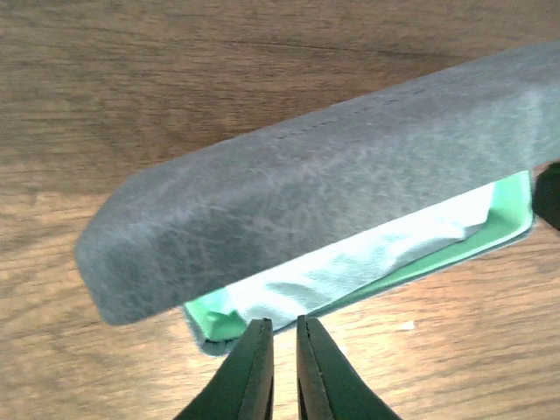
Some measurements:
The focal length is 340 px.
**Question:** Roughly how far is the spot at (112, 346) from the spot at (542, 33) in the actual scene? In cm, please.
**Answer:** ~24.0 centimetres

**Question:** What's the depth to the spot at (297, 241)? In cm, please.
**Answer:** ~6.4 centimetres

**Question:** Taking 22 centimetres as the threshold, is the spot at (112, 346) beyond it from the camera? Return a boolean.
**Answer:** false

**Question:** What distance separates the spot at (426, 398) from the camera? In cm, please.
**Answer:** ~19.2 centimetres

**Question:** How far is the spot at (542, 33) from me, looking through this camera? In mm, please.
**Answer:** ~156 millimetres

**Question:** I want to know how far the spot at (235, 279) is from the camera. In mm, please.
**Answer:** ~63 millimetres

